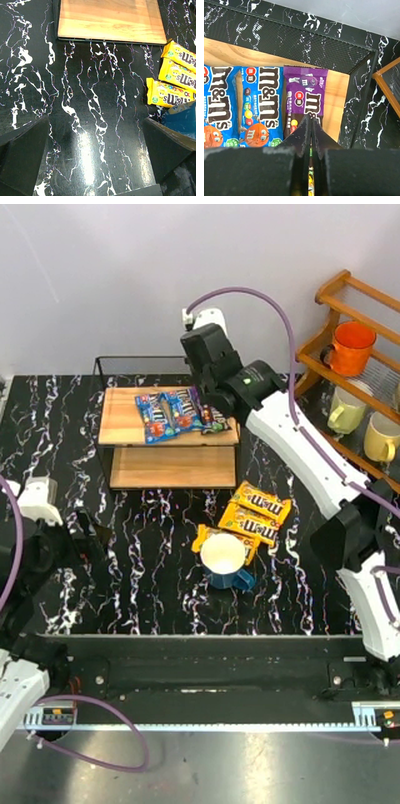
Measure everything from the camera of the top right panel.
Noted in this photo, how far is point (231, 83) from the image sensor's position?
21.5cm

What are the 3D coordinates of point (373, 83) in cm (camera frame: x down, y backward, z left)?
(-4.0, -42.4, -19.5)

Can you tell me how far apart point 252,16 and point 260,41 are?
1.88 inches

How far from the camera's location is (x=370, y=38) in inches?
17.48

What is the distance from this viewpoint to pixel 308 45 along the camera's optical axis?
0.659 feet

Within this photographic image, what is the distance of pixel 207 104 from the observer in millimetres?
204

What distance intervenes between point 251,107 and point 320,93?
0.093 metres

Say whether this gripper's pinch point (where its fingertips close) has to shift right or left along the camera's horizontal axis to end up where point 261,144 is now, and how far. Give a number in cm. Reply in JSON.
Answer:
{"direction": "left", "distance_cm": 5.9}

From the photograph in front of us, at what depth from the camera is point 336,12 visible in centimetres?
41.0

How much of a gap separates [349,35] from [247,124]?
0.372 metres

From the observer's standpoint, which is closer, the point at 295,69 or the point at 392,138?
the point at 295,69

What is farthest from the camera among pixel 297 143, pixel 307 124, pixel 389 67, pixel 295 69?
pixel 389 67

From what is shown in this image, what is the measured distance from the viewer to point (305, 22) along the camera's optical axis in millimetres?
438

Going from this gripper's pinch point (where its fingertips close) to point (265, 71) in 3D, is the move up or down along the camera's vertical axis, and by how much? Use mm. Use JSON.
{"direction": "up", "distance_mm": 56}

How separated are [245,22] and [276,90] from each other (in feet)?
0.289

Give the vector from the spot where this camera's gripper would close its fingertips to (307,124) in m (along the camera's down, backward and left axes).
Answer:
(-0.002, 0.038, 0.004)

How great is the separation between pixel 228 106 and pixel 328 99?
137mm

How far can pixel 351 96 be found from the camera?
414mm

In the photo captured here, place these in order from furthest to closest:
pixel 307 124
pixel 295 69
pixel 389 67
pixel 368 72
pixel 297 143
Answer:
pixel 368 72 > pixel 389 67 > pixel 295 69 > pixel 307 124 > pixel 297 143

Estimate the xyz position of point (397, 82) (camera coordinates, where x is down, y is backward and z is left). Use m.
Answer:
(-0.044, -0.428, -0.267)

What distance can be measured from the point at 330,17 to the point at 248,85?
0.336 m

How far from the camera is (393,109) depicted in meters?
0.417

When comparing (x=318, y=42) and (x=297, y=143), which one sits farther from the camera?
(x=318, y=42)

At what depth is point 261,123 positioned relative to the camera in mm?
208

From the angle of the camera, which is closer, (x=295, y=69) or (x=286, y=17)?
(x=295, y=69)

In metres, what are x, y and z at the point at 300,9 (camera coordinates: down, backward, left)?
(-0.240, -0.436, 0.004)

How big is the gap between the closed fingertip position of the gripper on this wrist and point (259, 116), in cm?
8.7
